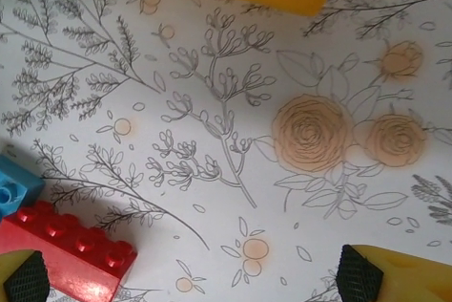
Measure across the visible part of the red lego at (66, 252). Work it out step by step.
Real size ≈ 6.2 cm
Endpoints: (3, 219), (120, 281)
Size in the image = √((120 − 3)² + (281 − 219)²) = 132 px
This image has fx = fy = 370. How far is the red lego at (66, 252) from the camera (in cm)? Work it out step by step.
Distance from the camera = focal length × real size / size in the image = 370 × 6.2 / 132 = 17.4 cm
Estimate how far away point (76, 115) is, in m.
0.201
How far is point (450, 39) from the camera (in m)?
0.178
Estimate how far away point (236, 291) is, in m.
0.193
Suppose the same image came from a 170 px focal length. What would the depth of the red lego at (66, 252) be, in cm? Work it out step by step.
Distance from the camera = focal length × real size / size in the image = 170 × 6.2 / 132 = 8.0 cm
